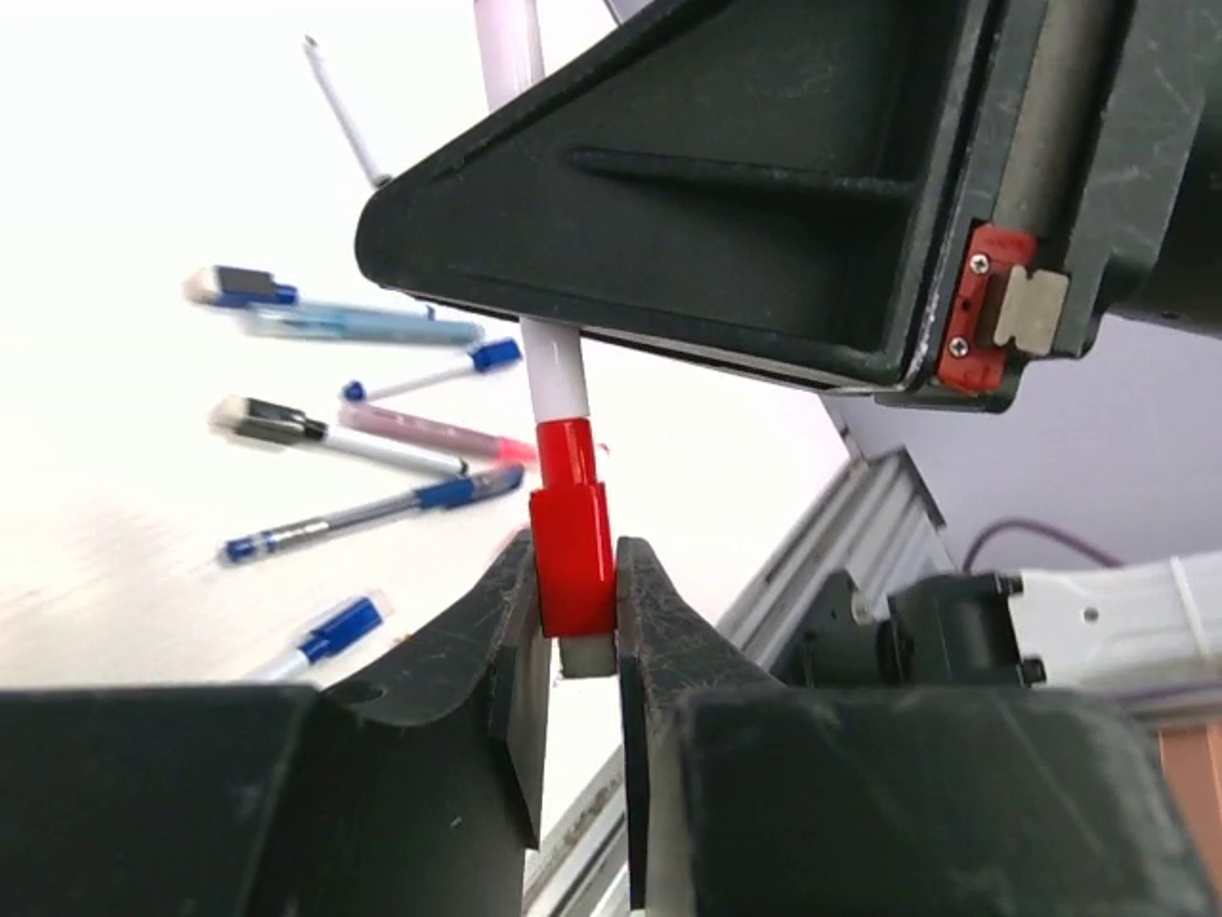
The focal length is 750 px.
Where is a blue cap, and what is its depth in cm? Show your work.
Pixel: (354, 619)
Opposite edges: (306, 655), (374, 607)
Size in the image = sqrt((374 - 306)^2 + (655 - 607)^2) = 83 px
True size: about 3.1 cm
Distance from the camera = focal length * true size / size in the image = 750 * 3.1 / 83 = 28.0 cm
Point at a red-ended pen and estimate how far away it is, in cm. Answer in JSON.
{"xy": [363, 415], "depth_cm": 32.7}
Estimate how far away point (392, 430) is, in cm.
33.7
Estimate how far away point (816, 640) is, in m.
0.497
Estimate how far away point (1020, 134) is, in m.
0.086
